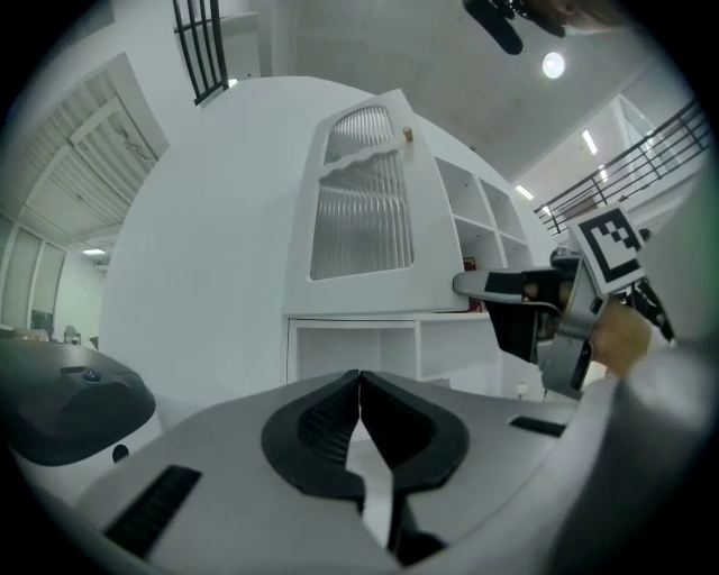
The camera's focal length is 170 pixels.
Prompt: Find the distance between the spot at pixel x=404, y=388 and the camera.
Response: Approximately 3.2 inches.

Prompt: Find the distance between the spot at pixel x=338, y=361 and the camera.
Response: Approximately 21.1 inches.

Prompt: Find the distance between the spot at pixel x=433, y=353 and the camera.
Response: Approximately 25.2 inches.

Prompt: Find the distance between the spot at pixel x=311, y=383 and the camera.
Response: Approximately 3.4 inches.

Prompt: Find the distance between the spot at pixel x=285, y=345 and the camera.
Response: Approximately 12.2 inches.

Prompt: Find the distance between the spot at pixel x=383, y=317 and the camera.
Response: Approximately 14.3 inches.

